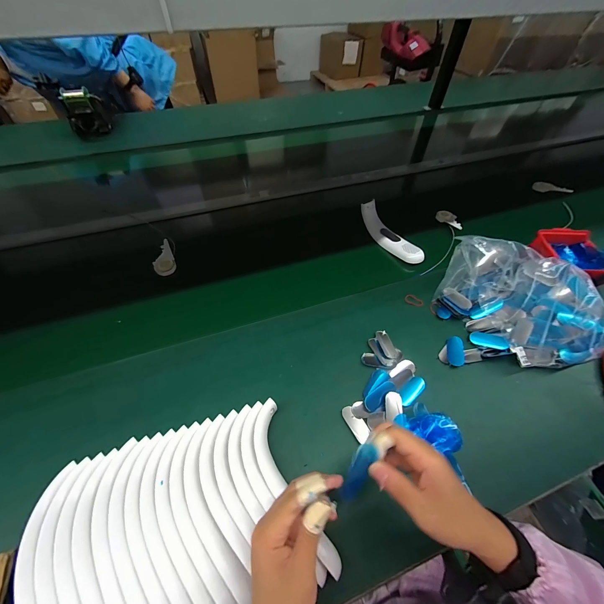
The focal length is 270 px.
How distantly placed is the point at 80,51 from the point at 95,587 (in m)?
1.636

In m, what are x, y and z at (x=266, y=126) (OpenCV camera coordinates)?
(-0.189, -0.936, 1.434)

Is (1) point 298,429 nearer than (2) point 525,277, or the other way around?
(1) point 298,429

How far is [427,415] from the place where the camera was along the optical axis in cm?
39.7

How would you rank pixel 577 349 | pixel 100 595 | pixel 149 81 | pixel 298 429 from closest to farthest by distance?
pixel 100 595 < pixel 298 429 < pixel 577 349 < pixel 149 81

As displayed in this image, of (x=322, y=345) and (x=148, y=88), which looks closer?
(x=322, y=345)

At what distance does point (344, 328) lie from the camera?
503mm

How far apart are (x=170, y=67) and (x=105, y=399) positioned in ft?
5.389

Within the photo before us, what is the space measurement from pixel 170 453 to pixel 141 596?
12.3 centimetres

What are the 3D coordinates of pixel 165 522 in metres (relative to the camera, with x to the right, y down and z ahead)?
(-0.149, 0.240, 0.293)

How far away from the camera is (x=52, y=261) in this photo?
52.49 inches

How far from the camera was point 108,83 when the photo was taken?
1.237m

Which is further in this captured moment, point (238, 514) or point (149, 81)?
point (149, 81)

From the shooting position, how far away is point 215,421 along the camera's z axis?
0.366 metres

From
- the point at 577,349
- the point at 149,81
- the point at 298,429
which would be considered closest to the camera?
the point at 298,429

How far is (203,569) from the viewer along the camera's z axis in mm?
269

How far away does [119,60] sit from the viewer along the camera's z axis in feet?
3.863

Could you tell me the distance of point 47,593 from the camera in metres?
0.259

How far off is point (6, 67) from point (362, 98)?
5.503ft

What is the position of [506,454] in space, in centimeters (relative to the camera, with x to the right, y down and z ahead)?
(29.8, 22.3, 39.1)

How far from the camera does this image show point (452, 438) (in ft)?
1.262

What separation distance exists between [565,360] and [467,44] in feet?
6.939

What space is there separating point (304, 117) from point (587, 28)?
6.040 feet
